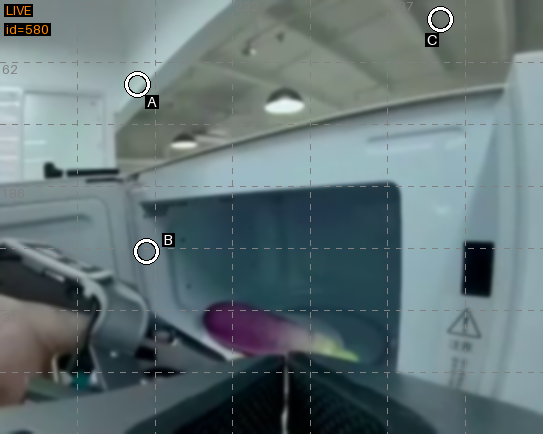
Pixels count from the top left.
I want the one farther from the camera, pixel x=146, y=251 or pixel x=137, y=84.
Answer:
Pixel x=137, y=84.
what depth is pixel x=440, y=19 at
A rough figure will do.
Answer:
2.7 metres.
